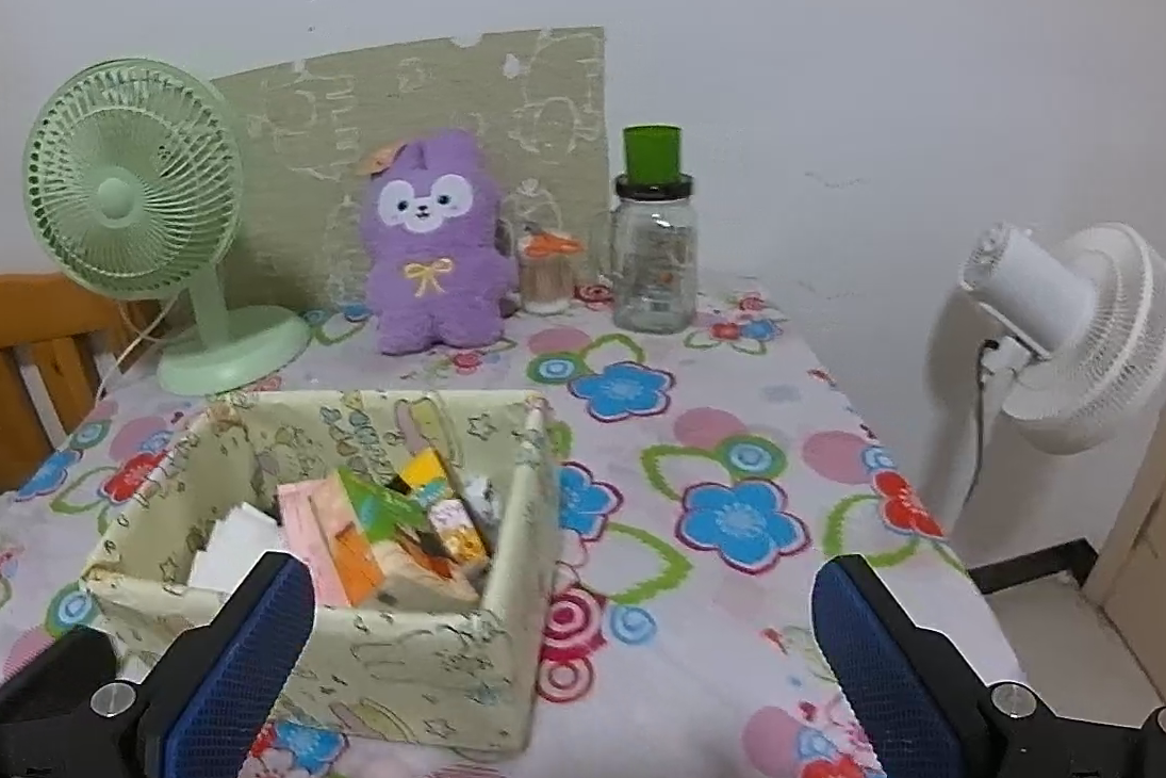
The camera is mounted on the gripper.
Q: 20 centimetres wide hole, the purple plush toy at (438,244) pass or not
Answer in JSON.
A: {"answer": true}
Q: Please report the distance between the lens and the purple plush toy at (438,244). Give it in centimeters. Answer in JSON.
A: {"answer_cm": 57.9}
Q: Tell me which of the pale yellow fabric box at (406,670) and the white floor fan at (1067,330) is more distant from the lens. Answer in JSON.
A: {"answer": "white floor fan"}
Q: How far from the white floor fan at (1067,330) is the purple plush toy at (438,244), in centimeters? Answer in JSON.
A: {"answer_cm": 67.3}
